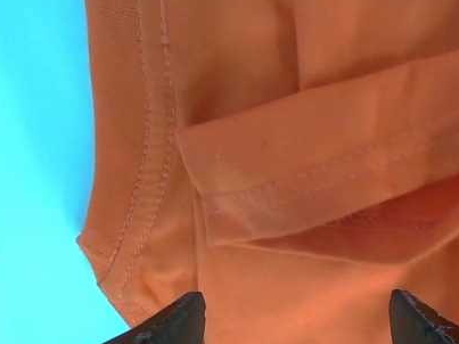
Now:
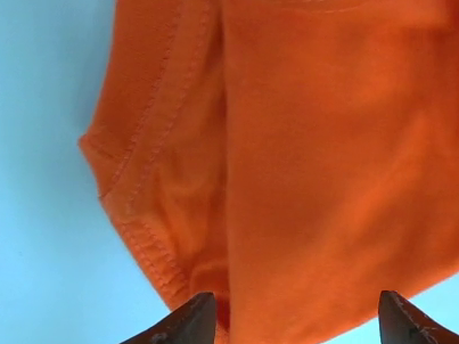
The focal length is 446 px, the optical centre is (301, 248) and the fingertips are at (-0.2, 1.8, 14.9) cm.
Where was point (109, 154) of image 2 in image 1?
[100, 251]
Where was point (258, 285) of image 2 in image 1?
out of view
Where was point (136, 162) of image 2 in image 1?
[123, 256]
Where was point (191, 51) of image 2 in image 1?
[162, 165]
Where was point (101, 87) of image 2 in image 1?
[90, 197]
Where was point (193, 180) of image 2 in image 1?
[175, 268]
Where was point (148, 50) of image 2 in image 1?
[126, 166]
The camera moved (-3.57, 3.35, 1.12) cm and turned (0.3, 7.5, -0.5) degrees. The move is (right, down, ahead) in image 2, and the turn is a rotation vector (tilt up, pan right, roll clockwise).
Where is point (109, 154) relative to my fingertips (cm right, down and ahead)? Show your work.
Same point in image 1: (100, 251)
Lens distortion: small
Without the rotation = (100, 251) rotated by (-0.3, -7.5, 0.5) degrees = (25, 251)
Disparity in y = 251 - 154 = 97 px
Pixels from centre = 251 - 248 = 3 px
Depth = (focal length · move down - pixels from centre · move ahead) / disparity = (446 · 3.35 - 3 · 1.12) / 97 = (1494.1 - 3.36) / 97 = 1490.74 / 97 = 15.4 cm
Right of the camera = (x - centre x) · depth / focal length = (109 - 301) · 15.4 / 446 = -6.6 cm
Down from the camera = (y - centre y) · depth / focal length = (154 - 248) · 15.4 / 446 = -3.2 cm
Offset = (right, down, depth) - fingertips = (-6.6, -3.2, 15.4) - (-0.2, 1.8, 14.9) = (-6.4, -5.0, 0.5) cm
Between the fingers? no
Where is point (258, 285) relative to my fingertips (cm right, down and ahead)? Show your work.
Same point in image 1: out of view, so can't triangulate
Depth ≈ 16.7 cm
Right of the camera = (x - centre x) · depth / focal length = (258 - 301) · 16.7 / 446 = -1.6 cm
Down from the camera = (y - centre y) · depth / focal length = (285 - 248) · 16.7 / 446 = 1.4 cm
Offset = (right, down, depth) - fingertips = (-1.6, 1.4, 16.7) - (-0.2, 1.8, 14.9) = (-1.4, -0.4, 1.8) cm
Between the fingers? maybe
